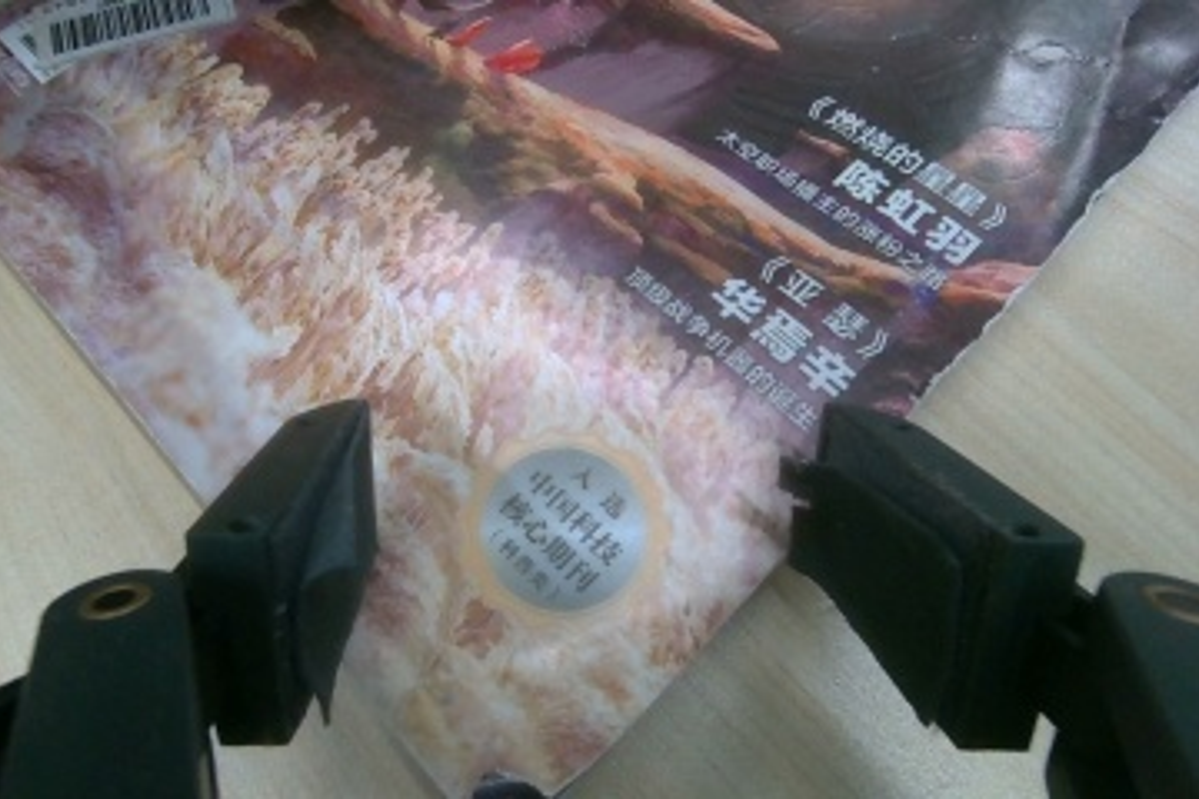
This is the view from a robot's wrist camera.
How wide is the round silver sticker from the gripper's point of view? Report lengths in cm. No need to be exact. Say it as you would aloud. two centimetres
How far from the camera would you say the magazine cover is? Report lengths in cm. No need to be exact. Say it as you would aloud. twelve centimetres
